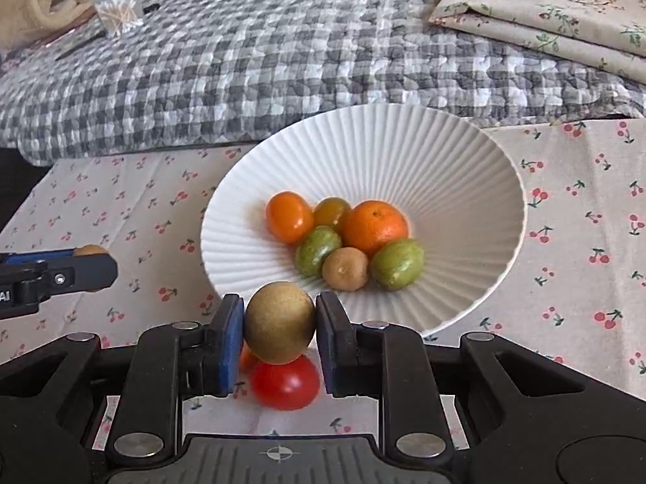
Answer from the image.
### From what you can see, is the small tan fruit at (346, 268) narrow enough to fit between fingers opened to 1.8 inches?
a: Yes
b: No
a

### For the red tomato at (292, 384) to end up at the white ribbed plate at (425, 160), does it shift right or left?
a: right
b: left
a

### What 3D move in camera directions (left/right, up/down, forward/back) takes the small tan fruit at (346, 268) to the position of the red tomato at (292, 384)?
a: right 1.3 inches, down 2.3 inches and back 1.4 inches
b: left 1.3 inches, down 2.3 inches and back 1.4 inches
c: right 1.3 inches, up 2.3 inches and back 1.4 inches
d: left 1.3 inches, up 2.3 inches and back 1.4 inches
b

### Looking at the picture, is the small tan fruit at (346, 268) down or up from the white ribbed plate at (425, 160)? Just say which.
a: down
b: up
a

